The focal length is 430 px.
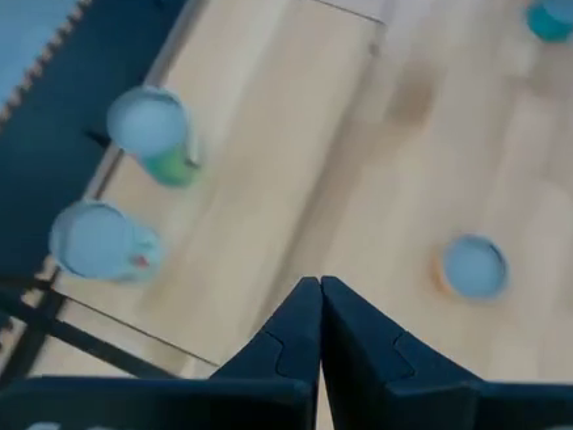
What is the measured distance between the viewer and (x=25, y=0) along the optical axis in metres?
1.57

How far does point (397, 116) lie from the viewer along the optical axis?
0.50 metres

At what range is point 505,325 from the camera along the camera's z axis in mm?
443

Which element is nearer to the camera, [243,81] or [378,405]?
[378,405]

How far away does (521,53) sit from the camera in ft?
1.70

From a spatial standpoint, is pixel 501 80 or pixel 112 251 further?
pixel 501 80

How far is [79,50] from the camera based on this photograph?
1.48m

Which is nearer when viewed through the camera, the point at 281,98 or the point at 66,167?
the point at 281,98

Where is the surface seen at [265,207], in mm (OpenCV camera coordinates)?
(-22, -7, 430)

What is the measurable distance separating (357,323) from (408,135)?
1.473 feet

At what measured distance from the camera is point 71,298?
1.352ft

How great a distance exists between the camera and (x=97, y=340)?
409 mm

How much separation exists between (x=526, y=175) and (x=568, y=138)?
0.07 metres

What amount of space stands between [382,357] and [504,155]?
49.1 centimetres

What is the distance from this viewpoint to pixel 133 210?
0.43m

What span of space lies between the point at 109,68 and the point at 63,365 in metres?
1.28

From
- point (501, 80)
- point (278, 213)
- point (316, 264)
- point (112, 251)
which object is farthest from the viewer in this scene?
point (501, 80)

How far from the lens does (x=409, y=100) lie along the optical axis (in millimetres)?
505

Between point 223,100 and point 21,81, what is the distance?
4.562 feet

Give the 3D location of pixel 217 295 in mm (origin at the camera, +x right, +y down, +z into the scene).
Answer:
(-68, 78, 409)

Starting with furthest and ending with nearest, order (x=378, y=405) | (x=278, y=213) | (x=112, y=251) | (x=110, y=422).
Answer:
1. (x=278, y=213)
2. (x=112, y=251)
3. (x=378, y=405)
4. (x=110, y=422)

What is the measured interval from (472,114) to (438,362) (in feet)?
1.63

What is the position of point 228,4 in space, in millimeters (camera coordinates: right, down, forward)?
(-67, -242, 487)
